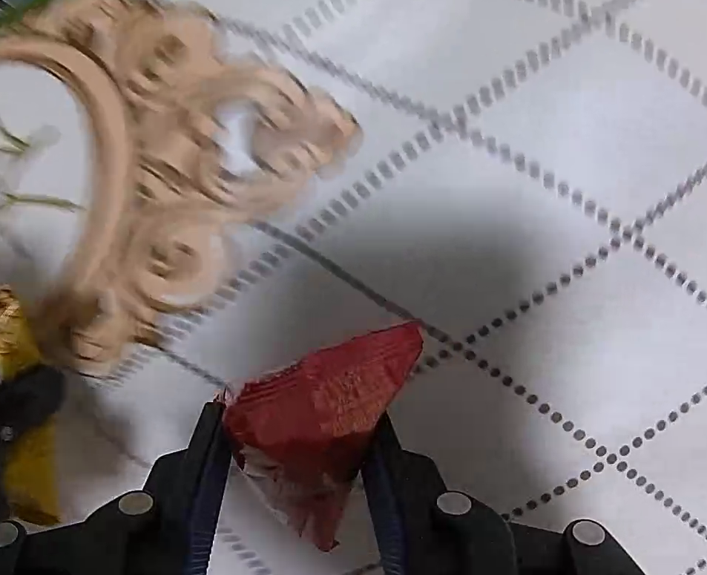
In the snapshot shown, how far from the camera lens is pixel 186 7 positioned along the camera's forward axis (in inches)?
5.47

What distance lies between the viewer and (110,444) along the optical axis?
15.8cm

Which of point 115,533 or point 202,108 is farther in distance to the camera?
point 202,108

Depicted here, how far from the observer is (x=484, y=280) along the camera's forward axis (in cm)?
12.6

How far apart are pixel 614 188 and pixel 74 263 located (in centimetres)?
18.9

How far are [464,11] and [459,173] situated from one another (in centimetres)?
5.5

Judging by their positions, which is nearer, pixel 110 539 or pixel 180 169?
pixel 110 539

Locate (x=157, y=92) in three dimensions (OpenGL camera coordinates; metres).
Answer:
(-0.068, 0.071, -0.142)

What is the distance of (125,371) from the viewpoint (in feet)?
0.506

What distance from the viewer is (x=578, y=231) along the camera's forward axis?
11.8 cm

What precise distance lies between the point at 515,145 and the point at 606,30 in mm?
55

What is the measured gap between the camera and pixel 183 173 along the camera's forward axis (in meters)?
0.144

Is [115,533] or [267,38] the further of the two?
[267,38]

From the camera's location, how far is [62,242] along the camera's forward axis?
0.155 meters

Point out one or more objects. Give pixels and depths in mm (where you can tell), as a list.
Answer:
- white tablecloth [557, 166]: 120 mm
- crumpled red snack packet [334, 389]

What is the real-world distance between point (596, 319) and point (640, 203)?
0.036 m

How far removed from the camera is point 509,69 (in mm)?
122

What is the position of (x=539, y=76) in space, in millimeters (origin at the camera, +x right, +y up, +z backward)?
(58, 63, -120)
